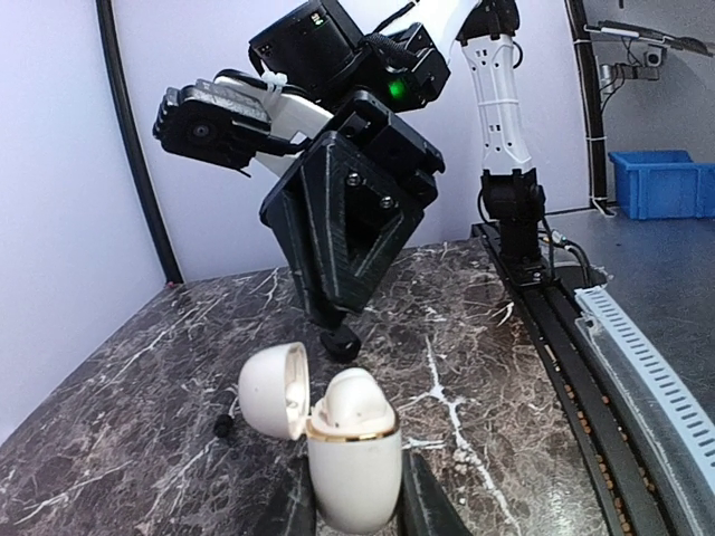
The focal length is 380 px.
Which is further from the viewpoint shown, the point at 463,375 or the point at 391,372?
the point at 391,372

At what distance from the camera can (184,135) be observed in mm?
161

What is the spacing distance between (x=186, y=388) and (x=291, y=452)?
0.200m

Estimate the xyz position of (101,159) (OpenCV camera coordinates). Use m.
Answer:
(-0.545, -0.244, 0.701)

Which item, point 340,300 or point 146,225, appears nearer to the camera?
point 340,300

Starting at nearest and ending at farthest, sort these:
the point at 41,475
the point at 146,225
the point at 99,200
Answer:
the point at 41,475
the point at 99,200
the point at 146,225

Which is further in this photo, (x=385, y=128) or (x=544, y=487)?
(x=544, y=487)

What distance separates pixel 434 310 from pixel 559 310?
0.539 feet

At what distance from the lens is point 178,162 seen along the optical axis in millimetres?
810

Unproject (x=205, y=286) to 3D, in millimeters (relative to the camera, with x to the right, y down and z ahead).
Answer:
(-307, 36, 783)

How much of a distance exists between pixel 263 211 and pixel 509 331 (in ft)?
1.060

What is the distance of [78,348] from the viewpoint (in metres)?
0.584

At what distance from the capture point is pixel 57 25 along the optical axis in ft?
1.753

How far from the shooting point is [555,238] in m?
0.569

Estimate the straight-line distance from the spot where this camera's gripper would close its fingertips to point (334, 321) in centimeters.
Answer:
7.6

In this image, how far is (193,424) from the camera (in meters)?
0.373

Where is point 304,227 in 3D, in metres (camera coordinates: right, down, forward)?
(-0.021, -0.020, 0.181)

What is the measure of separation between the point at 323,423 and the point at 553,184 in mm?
807

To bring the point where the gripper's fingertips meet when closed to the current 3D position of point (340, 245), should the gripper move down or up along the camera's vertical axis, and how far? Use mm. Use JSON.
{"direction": "up", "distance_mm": 64}

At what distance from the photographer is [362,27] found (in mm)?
644

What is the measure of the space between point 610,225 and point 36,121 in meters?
1.105

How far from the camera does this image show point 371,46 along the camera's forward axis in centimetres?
24.7

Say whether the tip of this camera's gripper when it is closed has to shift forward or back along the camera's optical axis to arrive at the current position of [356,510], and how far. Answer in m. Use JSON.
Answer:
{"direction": "back", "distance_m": 0.021}

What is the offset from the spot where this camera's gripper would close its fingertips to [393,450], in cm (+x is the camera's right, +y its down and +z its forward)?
(0.7, -1.5, -1.7)

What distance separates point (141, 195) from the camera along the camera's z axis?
2.709 feet

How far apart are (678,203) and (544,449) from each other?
625 millimetres

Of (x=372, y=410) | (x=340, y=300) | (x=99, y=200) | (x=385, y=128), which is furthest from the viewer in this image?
(x=99, y=200)
